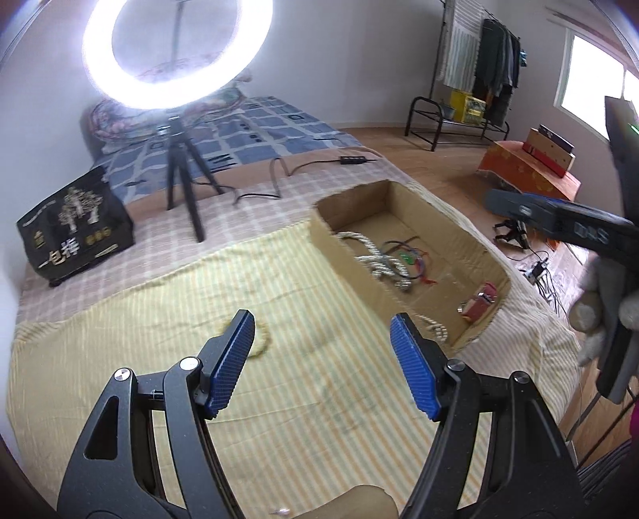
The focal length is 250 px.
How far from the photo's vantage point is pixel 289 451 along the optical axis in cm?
17.4

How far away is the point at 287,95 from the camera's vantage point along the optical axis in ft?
4.671

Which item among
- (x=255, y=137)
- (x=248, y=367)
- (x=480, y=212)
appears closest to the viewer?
(x=248, y=367)

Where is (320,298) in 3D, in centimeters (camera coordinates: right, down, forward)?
(0.1, 5.7, 30.0)

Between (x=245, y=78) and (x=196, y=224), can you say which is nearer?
(x=196, y=224)

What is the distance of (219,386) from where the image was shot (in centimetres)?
6.5

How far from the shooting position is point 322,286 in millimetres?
313

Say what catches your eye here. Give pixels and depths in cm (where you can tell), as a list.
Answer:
- pale yellow bracelet (262, 339)
- striped cloth (160, 304): 27.1 cm

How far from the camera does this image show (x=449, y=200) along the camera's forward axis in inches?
44.90

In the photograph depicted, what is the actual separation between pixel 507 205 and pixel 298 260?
0.265 m

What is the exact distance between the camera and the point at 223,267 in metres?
0.323

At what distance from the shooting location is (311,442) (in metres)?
0.182

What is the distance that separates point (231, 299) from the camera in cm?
29.0

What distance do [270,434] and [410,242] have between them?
33.1 centimetres

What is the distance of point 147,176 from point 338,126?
1604mm

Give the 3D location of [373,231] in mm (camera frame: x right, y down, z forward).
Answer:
(85, -33, 384)

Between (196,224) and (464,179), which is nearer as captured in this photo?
(196,224)

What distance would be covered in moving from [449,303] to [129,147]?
1.186m
